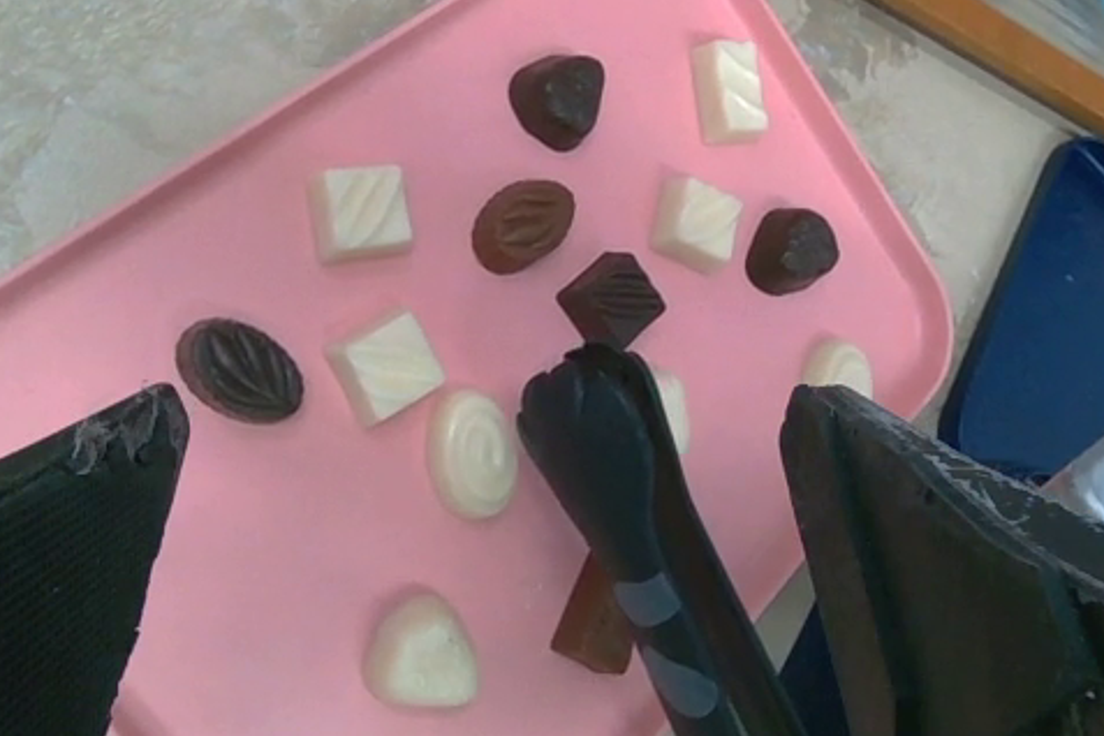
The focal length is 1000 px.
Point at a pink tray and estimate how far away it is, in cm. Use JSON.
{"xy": [313, 531], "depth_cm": 27.6}
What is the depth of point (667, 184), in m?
0.35
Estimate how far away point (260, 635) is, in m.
0.27
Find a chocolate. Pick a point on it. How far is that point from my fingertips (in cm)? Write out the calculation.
Where the fingertips would meet: at (504, 409), depth ≈ 14.8 cm
Chocolate: at (558, 82), depth ≈ 31.6 cm
Ahead = object depth - fingertip depth = 31.6 - 14.8 = 16.8 cm
Right of the fingertips ≈ 0.8 cm
Down from the fingertips ≈ -7.5 cm
Straight-line distance = sqrt(ahead^2 + right^2 + down^2) = sqrt(16.8^2 + 0.8^2 + (-7.5)^2) = 18.4 cm
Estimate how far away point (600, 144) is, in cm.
33.9
